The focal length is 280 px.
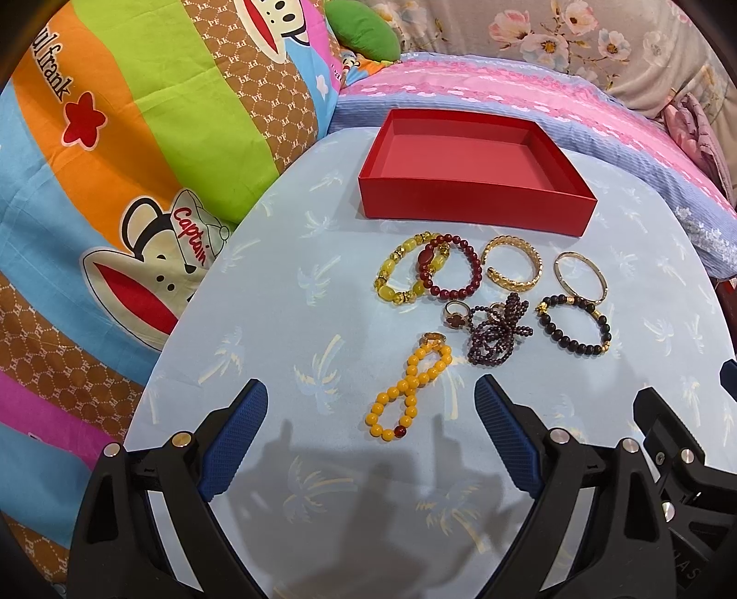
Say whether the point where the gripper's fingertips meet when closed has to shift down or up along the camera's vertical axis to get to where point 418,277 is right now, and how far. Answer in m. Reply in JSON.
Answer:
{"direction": "up", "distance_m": 0.053}

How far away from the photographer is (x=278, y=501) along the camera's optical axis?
0.14m

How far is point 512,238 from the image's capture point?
235 millimetres

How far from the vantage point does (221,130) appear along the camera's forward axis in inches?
10.55

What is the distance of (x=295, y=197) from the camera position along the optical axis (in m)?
0.32

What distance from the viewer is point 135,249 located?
22.8 cm

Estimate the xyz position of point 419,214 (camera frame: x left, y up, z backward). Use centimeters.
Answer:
(-5.0, 8.2, -26.4)

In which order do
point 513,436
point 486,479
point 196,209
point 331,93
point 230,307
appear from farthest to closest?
1. point 331,93
2. point 196,209
3. point 230,307
4. point 486,479
5. point 513,436

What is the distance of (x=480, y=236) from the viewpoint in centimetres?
24.9

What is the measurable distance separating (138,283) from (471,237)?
0.35 m

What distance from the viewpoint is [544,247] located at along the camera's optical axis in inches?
9.15

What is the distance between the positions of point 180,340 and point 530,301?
0.31 meters

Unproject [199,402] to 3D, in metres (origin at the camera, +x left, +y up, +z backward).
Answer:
(0.133, -0.081, -0.183)

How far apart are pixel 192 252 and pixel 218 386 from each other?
197 mm

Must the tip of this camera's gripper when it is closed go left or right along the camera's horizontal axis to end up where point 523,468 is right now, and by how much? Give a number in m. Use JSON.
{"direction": "right", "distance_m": 0.047}

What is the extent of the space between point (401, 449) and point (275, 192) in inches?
12.92

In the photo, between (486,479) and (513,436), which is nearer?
(513,436)

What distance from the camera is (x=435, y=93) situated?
0.45 m

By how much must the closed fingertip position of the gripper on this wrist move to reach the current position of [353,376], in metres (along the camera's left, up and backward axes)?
(0.010, -0.018, -0.057)

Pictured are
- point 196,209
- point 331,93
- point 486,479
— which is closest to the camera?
point 486,479

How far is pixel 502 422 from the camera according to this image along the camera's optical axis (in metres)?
0.09

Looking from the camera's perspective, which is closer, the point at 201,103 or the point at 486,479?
the point at 486,479

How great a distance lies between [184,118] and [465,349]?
36.9 centimetres

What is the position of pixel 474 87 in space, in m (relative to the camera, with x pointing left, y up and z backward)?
(-0.252, 0.504, -0.500)

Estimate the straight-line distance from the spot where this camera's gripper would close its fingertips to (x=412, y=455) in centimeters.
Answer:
6.9

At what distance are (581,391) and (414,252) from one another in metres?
0.18

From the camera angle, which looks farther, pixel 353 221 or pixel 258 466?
pixel 353 221
